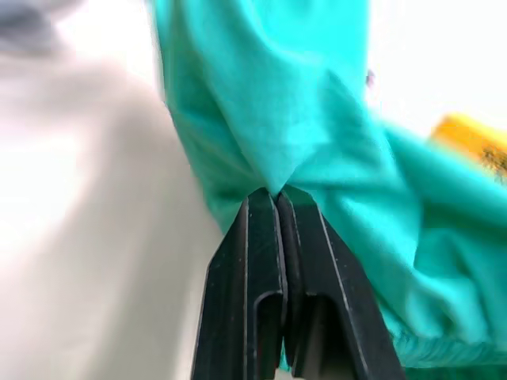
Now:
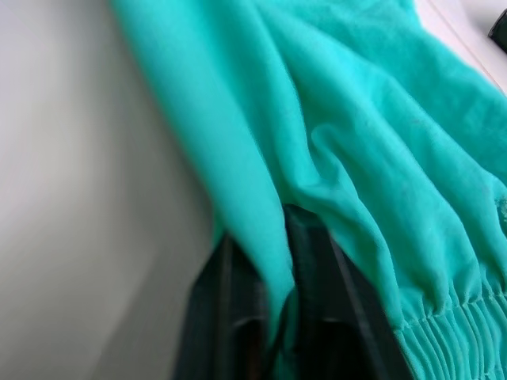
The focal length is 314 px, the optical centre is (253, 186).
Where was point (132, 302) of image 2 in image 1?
out of view
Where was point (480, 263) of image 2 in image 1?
out of view
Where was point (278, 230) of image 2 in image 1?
moved
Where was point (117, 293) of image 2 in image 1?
out of view
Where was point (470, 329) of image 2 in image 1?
out of view
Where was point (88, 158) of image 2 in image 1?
out of view
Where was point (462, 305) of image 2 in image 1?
out of view
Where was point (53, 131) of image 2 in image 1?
out of view
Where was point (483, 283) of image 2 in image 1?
out of view
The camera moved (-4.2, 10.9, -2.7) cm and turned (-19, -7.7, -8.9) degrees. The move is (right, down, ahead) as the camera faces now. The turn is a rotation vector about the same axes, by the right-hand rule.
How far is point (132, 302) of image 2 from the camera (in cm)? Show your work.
Match in image 1: out of view, so can't triangulate
Estimated depth ≈ 9.6 cm
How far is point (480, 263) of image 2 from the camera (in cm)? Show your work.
Match in image 1: out of view, so can't triangulate
Estimated depth ≈ 10.8 cm
